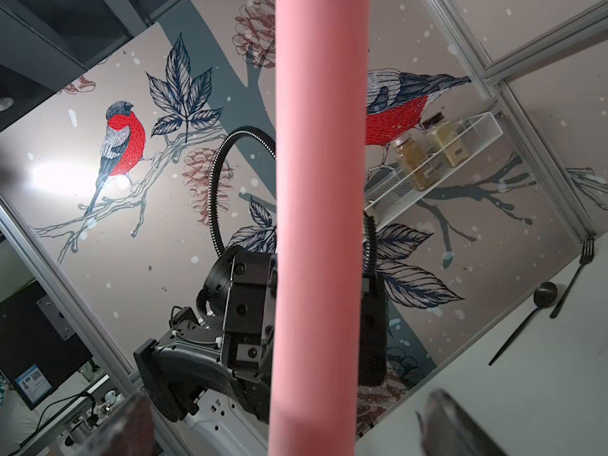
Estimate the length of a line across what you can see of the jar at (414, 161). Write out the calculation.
Real size ≈ 11.4 cm
Endpoints: (398, 137), (430, 186)
Size in the image = √((430 − 398)² + (186 − 137)²) = 59 px
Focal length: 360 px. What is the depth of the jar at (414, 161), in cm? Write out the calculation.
Distance from the camera = focal length × real size / size in the image = 360 × 11.4 / 59 = 69.6 cm
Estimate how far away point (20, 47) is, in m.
2.63
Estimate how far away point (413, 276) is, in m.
0.85
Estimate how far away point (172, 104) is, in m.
0.80
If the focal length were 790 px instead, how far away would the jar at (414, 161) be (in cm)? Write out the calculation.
Distance from the camera = focal length × real size / size in the image = 790 × 11.4 / 59 = 152.6 cm
